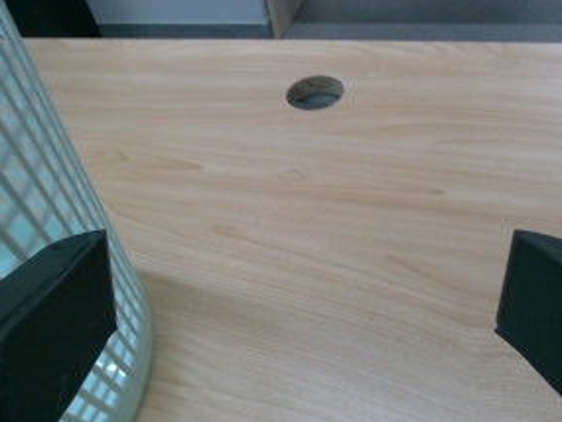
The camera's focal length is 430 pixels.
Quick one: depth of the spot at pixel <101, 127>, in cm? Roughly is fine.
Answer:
Somewhere near 39 centimetres.
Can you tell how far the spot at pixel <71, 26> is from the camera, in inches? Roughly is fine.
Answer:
It's roughly 62 inches from the lens.
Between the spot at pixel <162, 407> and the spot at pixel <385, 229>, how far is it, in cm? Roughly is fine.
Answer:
Around 16 centimetres, point to point.
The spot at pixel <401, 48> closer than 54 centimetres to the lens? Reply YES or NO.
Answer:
YES.
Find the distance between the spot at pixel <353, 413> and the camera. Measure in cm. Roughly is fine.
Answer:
About 20 centimetres from the camera.
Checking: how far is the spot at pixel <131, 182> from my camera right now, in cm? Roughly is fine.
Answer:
Approximately 34 centimetres.
